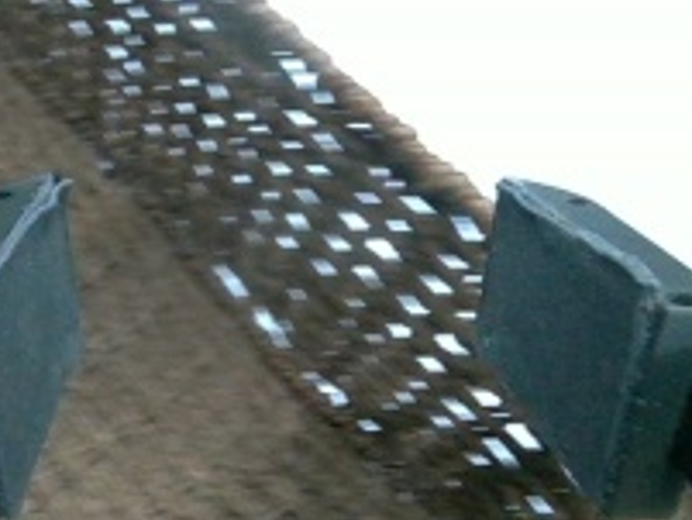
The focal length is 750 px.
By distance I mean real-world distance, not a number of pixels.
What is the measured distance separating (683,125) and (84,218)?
30.3cm

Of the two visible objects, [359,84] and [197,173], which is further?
[197,173]

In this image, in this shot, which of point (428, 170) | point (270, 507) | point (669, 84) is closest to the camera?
point (428, 170)

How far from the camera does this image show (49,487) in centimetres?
21.3

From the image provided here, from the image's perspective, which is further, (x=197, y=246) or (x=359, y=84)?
(x=197, y=246)

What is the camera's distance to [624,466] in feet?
0.30

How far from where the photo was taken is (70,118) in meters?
0.28

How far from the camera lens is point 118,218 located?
0.882 ft

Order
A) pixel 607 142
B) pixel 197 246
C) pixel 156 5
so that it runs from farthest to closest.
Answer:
1. pixel 607 142
2. pixel 197 246
3. pixel 156 5

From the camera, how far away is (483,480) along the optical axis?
21.8 cm

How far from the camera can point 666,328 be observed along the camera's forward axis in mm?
84

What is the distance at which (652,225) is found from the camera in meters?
0.36

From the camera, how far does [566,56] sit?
1.333ft

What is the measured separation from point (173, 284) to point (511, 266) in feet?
0.56

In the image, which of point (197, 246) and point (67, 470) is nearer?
point (67, 470)

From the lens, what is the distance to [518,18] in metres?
0.41

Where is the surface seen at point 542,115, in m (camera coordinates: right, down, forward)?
(0.091, -0.068, 0.378)

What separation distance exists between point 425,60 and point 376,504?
0.713 ft

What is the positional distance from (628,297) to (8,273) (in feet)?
0.23

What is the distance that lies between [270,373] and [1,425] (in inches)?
7.04

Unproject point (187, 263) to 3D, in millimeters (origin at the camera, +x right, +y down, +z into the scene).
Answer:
(-58, 1, 266)

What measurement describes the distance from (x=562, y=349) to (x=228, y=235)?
0.16 m

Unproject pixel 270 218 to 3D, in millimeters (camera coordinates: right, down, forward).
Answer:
(-23, -12, 222)
